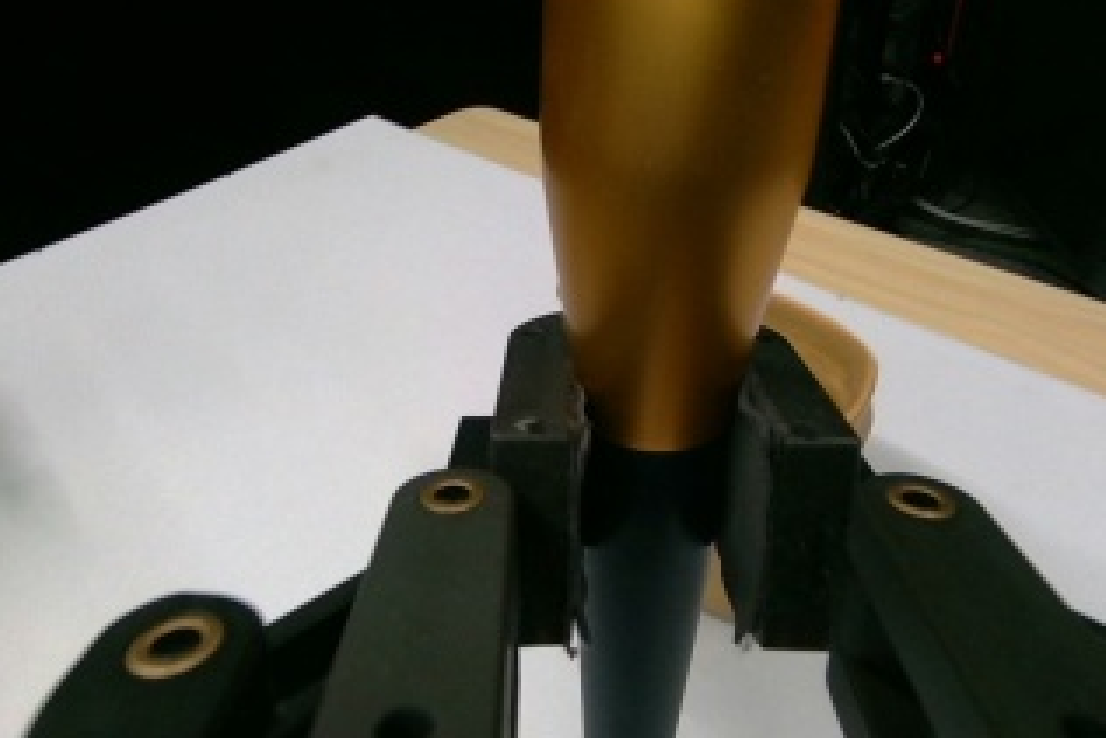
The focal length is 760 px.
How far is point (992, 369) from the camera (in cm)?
30.9
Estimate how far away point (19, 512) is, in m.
0.296
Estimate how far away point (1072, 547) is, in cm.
24.0
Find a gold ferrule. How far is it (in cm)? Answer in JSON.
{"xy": [684, 57], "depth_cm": 6.0}
